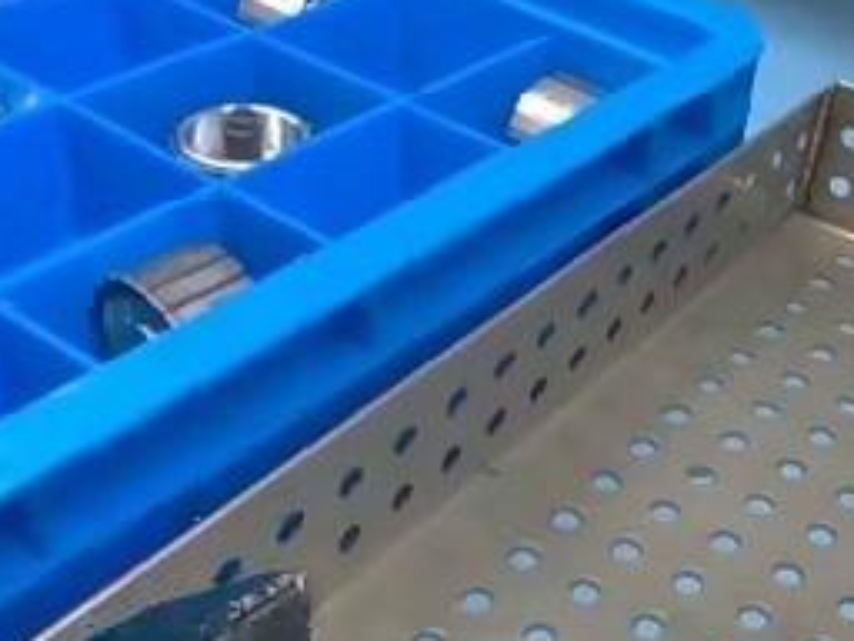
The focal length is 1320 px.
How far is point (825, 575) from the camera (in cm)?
28.2
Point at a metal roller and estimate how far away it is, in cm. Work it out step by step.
Position in the image: (178, 285)
Endpoints: (96, 325), (233, 257)
Span in the image = sqrt((233 - 96)^2 + (325 - 257)^2) = 153 px
Physical span: about 3.2 cm
Depth = focal length * physical span / span in the image = 1320 * 3.2 / 153 = 27.6 cm
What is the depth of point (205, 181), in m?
0.292
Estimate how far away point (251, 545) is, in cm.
22.8
